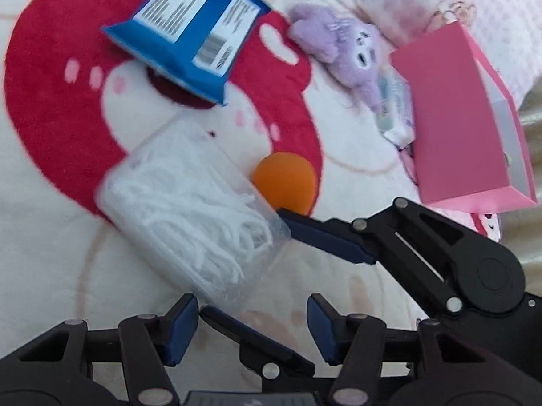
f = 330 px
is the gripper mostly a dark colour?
yes, mostly black
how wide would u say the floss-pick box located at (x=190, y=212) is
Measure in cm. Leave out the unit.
8.5
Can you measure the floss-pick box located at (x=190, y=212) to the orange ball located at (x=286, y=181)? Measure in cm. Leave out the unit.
6.4
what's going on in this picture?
a black gripper is around a clear box of thin white things on a patterned blanket, with a blue packet, a small orange object, a purple plush toy and a pink box nearby.
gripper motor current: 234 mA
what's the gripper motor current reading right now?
the gripper motor current is 234 mA.
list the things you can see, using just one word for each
gripper, container, packet, plush, box, blanket
